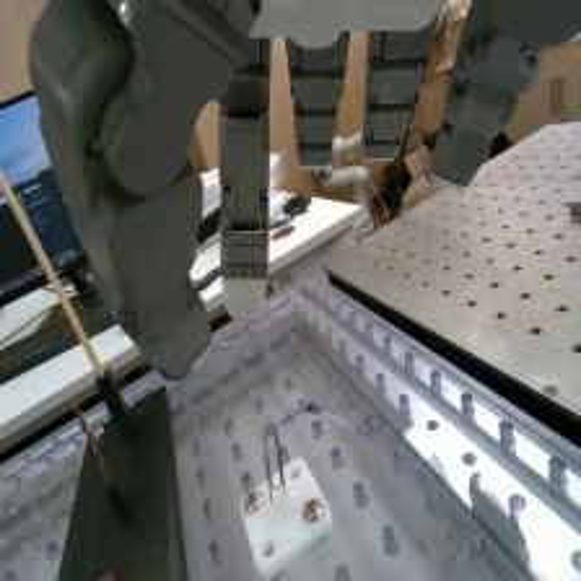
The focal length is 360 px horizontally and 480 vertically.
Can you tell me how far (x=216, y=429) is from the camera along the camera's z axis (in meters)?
0.26

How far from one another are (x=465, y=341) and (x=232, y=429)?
0.546 ft

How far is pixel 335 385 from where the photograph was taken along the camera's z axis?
0.25 m

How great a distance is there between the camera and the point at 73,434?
12.65 inches

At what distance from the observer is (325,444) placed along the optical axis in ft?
0.69

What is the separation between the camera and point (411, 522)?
0.16 m

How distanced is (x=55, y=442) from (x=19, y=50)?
254.7 cm

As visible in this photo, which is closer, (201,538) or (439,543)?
(439,543)

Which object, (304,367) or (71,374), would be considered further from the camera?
(71,374)

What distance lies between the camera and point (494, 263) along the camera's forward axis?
29.5 cm

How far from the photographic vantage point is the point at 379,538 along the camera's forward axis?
160mm

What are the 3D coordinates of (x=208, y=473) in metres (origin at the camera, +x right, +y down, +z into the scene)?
(-0.055, 0.089, 0.227)

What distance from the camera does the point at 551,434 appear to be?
169 millimetres

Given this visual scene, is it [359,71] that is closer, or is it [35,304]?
[35,304]

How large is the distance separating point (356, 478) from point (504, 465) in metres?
0.07

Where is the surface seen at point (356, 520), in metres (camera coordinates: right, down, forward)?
(0.030, 0.083, 0.170)

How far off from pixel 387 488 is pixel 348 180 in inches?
103.87

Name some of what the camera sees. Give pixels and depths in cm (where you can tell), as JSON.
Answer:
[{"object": "dark slab", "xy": [128, 494], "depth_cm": 22.4}, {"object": "wire paper clip", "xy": [273, 457]}, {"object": "small white block", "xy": [286, 522], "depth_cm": 17.2}]
